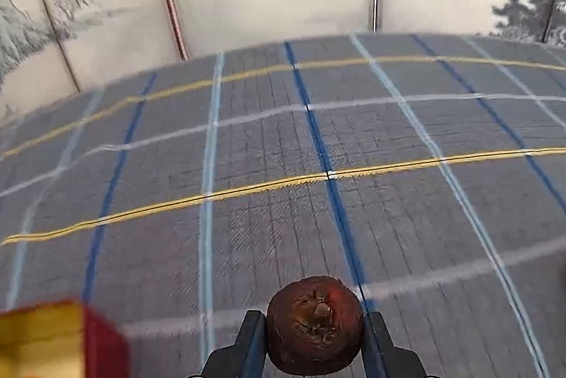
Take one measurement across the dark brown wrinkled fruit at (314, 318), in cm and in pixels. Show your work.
True span ≈ 3.6 cm
Endpoints: (313, 276), (316, 376)
Span in pixels = √((316 − 313)² + (376 − 276)²) = 100 px
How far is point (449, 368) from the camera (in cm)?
18.1
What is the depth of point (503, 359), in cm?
18.0
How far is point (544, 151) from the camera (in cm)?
29.7
